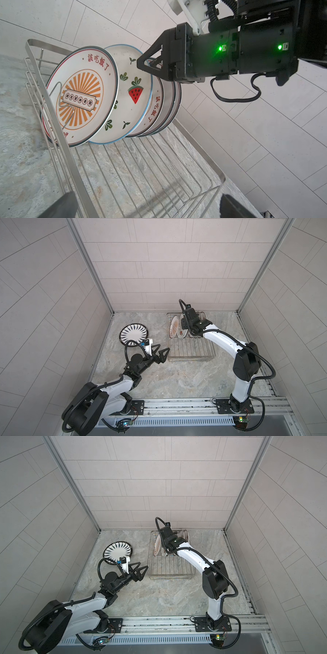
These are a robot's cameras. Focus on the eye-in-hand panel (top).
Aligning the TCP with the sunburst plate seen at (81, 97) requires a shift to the left.
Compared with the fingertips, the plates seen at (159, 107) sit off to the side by 3.1 centimeters to the right.
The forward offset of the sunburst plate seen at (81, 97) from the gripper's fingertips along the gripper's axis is 20.9 centimeters.
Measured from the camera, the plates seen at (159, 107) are 36.2 centimeters away.
